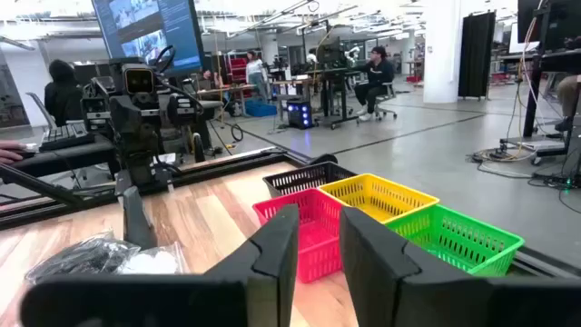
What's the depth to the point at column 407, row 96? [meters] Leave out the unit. 6.030
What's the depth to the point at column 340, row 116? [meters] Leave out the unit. 5.205
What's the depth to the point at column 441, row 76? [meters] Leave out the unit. 4.780
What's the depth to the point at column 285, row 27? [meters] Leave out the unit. 4.948
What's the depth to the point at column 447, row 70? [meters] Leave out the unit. 4.705
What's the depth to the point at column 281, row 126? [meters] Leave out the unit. 5.009
